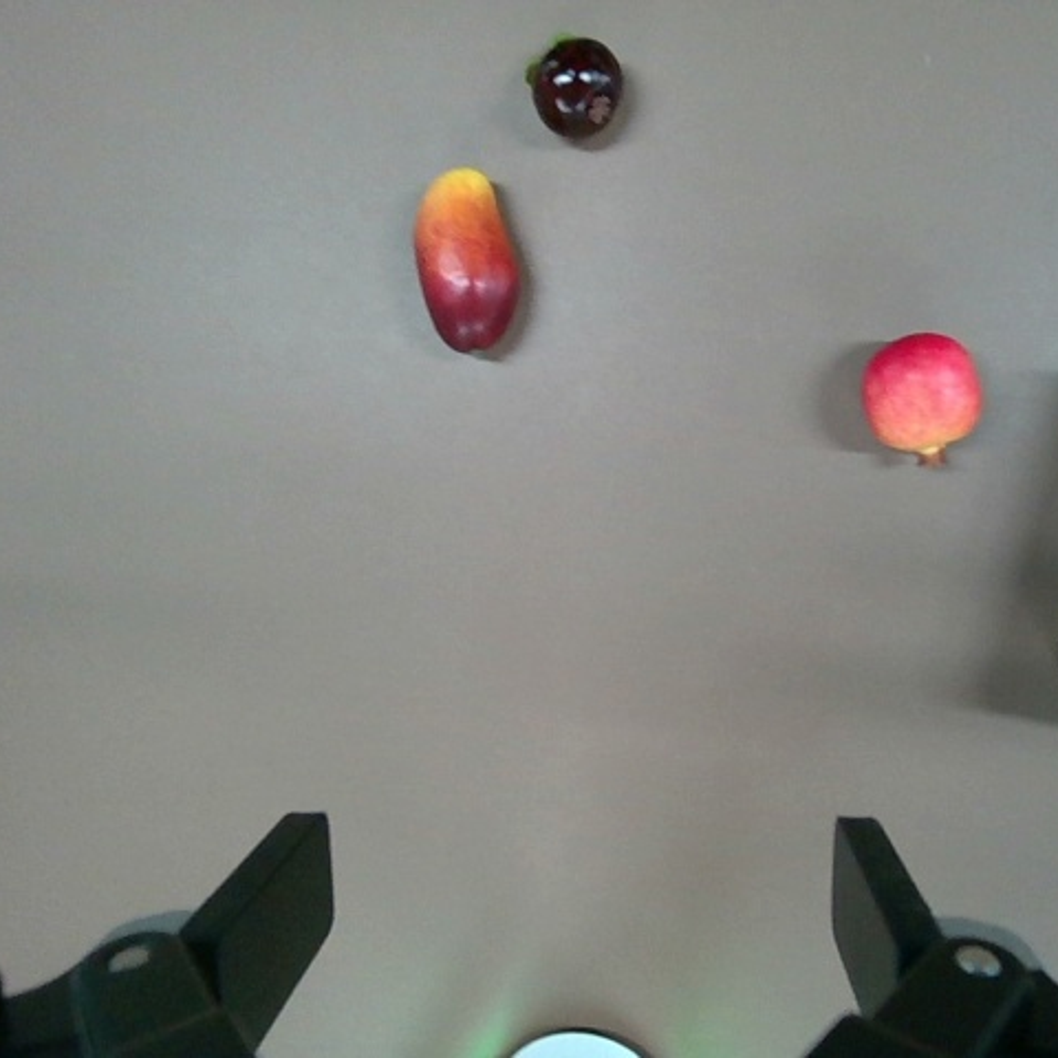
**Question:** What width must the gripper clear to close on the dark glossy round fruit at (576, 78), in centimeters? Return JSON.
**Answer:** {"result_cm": 5.9}

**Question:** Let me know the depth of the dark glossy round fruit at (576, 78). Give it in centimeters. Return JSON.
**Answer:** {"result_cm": 54.5}

